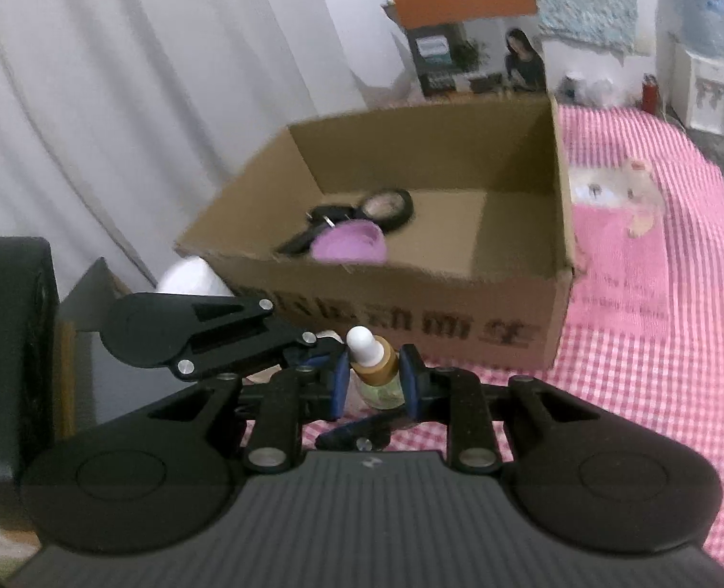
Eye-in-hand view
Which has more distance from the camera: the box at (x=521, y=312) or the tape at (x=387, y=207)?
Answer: the tape
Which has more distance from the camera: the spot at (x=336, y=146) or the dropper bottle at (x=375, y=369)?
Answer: the spot at (x=336, y=146)
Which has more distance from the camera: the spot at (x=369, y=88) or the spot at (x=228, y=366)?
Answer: the spot at (x=369, y=88)
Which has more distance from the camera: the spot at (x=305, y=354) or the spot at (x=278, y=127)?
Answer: the spot at (x=278, y=127)
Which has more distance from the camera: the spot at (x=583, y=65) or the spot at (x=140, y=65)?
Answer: the spot at (x=583, y=65)
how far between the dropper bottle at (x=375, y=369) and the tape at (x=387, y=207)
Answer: around 29.2cm
